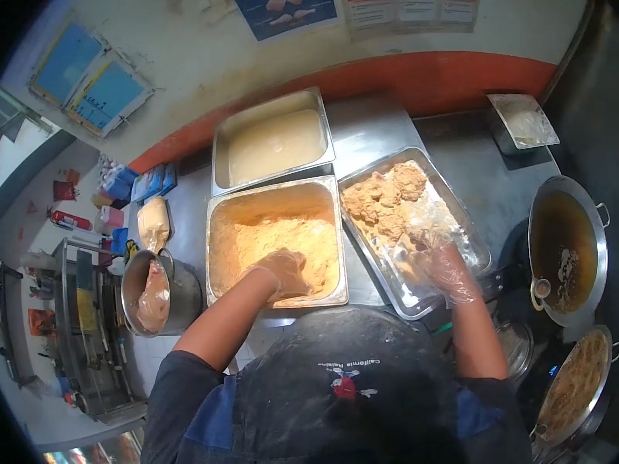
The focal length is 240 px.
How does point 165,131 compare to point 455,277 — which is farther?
point 165,131

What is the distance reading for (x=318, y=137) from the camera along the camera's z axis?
592mm

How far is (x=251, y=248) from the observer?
0.652 meters

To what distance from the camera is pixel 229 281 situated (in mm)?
564

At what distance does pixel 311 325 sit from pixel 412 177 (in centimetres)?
43.1

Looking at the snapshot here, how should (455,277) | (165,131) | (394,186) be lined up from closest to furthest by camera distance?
(455,277)
(394,186)
(165,131)

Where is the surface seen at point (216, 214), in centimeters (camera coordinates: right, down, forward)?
(-23.1, -4.3, 55.5)

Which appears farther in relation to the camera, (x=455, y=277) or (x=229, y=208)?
(x=229, y=208)

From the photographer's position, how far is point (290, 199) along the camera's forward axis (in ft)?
1.864

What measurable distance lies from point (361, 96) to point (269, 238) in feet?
1.727

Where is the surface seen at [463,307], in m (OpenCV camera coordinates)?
(0.263, 0.131, 0.330)

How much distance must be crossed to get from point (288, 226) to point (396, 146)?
0.381 meters

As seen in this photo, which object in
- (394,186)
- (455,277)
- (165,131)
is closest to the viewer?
(455,277)

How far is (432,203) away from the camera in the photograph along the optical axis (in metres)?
0.560

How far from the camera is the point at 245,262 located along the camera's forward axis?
0.639 m

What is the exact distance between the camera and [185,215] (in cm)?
77.6

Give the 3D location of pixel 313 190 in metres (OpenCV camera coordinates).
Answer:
(0.008, -0.096, 0.542)

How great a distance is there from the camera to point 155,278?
1.803 ft

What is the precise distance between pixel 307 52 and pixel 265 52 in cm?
11.5

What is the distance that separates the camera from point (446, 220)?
0.541 meters

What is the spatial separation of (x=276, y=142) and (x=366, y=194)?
283 millimetres

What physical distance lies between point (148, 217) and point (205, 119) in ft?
1.285
